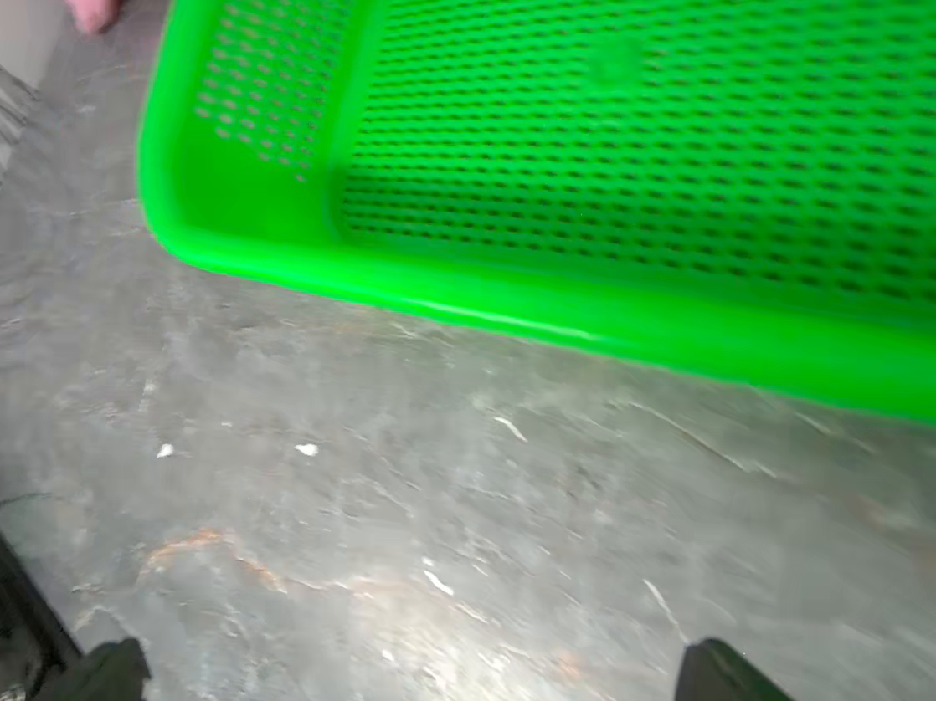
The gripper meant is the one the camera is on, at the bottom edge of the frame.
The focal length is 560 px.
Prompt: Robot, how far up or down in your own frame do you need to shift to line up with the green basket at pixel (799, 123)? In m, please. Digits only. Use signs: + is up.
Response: +0.065

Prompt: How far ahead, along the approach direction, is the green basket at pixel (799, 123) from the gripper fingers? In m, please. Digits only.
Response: 0.165

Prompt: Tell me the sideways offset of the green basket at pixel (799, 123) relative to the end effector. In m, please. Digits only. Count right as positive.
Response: +0.146

